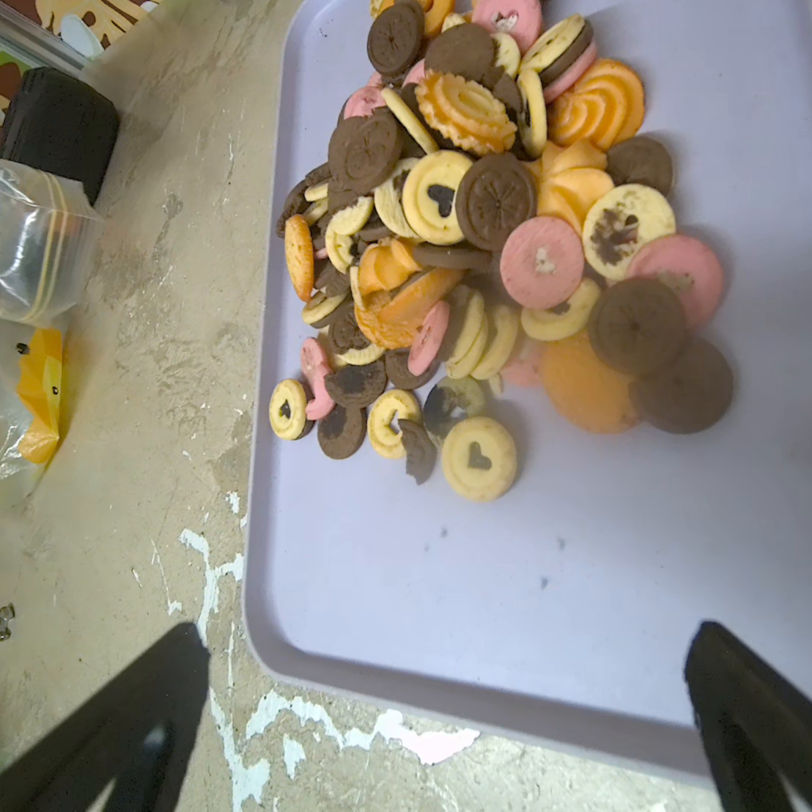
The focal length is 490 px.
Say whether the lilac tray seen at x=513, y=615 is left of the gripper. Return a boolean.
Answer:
False
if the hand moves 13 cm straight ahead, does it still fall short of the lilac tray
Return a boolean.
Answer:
False
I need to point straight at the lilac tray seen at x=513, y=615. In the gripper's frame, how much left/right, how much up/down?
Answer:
Right by 2.5 cm / down by 6.9 cm
